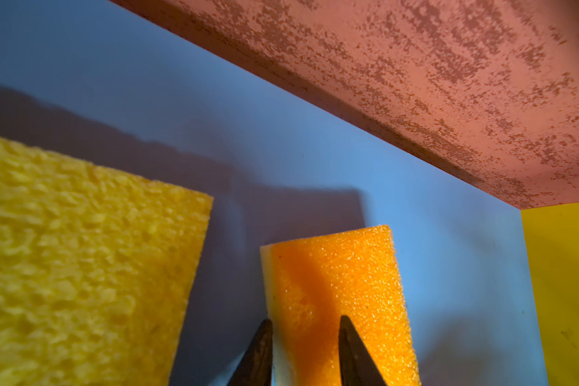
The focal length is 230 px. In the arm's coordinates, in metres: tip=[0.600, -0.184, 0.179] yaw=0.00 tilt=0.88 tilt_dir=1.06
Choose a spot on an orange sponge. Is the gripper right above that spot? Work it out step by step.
Orange sponge: at (329, 276)
Going straight down, the gripper lands at: (306, 328)
Offset right in the picture ≈ 0.009 m
Offset up in the picture ≈ 0.020 m
Picture right, in the arm's axes = (cos(yaw), sin(yaw)) = (cos(0.00), sin(0.00)) = (1.000, 0.000)
Picture up, in the arm's axes = (-sin(yaw), cos(yaw)) = (0.000, 1.000)
Move = offset right × picture right + offset up × picture up = 0.009 × (1.000, 0.000) + 0.020 × (0.000, 1.000) = (0.009, 0.020) m
New position = tip + move = (0.600, -0.184) + (0.009, 0.020) = (0.609, -0.164) m
Distance to move = √(0.009² + 0.020²) = 0.022 m
Lined up (within 0.02 m)? 0.022 ≥ 0.02, so no
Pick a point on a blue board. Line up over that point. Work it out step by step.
Blue board: at (101, 88)
Going straight down, the gripper lands at: (306, 328)
Offset right in the picture ≈ -0.084 m
Offset up in the picture ≈ 0.086 m
Picture right, in the arm's axes = (cos(yaw), sin(yaw)) = (cos(0.00), sin(0.00)) = (1.000, 0.000)
Picture up, in the arm's axes = (-sin(yaw), cos(yaw)) = (0.000, 1.000)
Move = offset right × picture right + offset up × picture up = -0.084 × (1.000, 0.000) + 0.086 × (0.000, 1.000) = (-0.084, 0.086) m
New position = tip + move = (0.600, -0.184) + (-0.084, 0.086) = (0.516, -0.098) m
Distance to move = √((-0.084)² + 0.086²) = 0.120 m
Lined up before the move (within 0.02 m)? 0.120 ≥ 0.02, so no
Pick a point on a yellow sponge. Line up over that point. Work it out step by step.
Yellow sponge: at (96, 236)
Going straight down, the gripper lands at: (306, 328)
Offset right in the picture ≈ -0.072 m
Offset up in the picture ≈ 0.032 m
Picture right, in the arm's axes = (cos(yaw), sin(yaw)) = (cos(0.00), sin(0.00)) = (1.000, 0.000)
Picture up, in the arm's axes = (-sin(yaw), cos(yaw)) = (0.000, 1.000)
Move = offset right × picture right + offset up × picture up = -0.072 × (1.000, 0.000) + 0.032 × (0.000, 1.000) = (-0.072, 0.032) m
New position = tip + move = (0.600, -0.184) + (-0.072, 0.032) = (0.528, -0.152) m
Distance to move = √((-0.072)² + 0.032²) = 0.079 m
Lined up before the move (within 0.02 m)? 0.079 ≥ 0.02, so no
